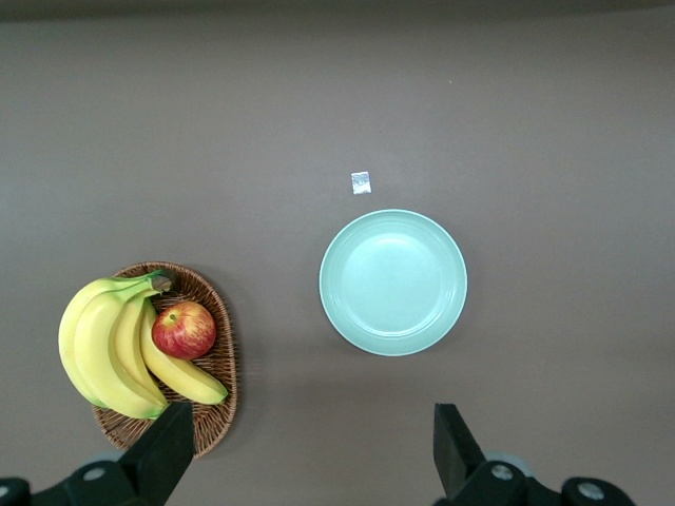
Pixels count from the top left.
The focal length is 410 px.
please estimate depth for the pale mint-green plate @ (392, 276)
Depth: 56.5 centimeters.
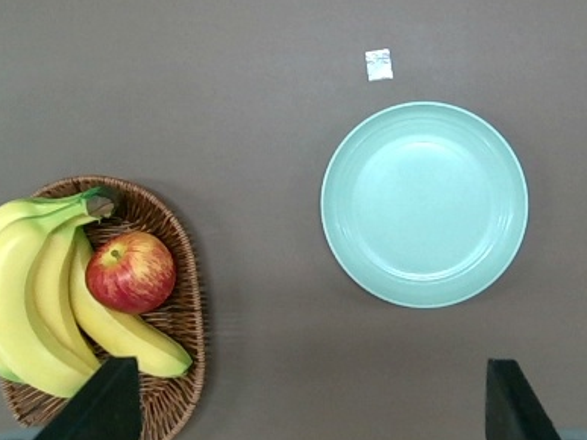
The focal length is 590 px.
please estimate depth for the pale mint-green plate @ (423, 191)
Depth: 58.0 centimeters.
